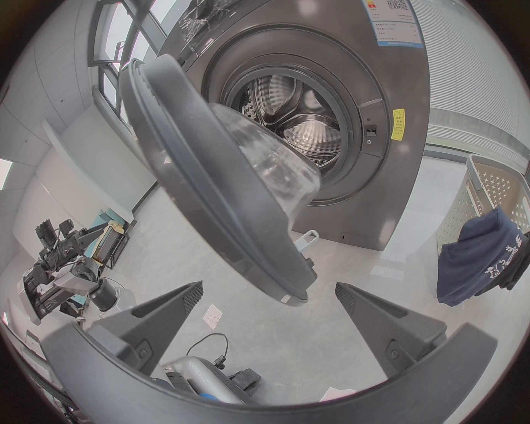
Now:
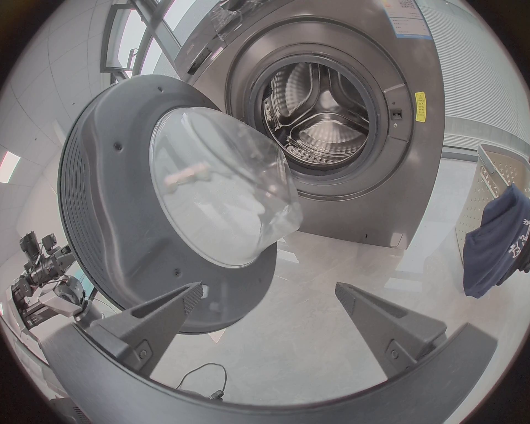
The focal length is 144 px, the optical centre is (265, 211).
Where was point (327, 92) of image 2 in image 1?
[311, 92]
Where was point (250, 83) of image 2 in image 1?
[224, 94]
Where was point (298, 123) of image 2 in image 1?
[282, 122]
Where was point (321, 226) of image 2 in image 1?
[301, 225]
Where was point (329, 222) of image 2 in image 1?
[308, 223]
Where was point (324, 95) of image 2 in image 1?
[308, 94]
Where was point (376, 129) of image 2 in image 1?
[349, 145]
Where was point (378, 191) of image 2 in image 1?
[351, 200]
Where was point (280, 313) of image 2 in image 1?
[262, 304]
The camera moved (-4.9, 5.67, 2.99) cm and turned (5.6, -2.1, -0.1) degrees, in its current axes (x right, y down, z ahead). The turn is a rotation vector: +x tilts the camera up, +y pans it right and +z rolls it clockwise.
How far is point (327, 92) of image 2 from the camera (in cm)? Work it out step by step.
Match in image 1: (311, 92)
Lens distortion: too large to triangulate
Depth ≈ 39.7 cm
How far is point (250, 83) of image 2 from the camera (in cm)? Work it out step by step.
Match in image 1: (224, 94)
Lens distortion: too large to triangulate
Depth ≈ 26.9 cm
